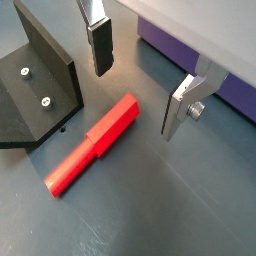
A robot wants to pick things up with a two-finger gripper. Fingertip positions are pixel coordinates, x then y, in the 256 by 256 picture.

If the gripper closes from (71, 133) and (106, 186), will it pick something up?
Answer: Yes

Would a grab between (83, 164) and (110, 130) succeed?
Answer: No

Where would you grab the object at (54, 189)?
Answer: [[86, 130], [111, 165]]

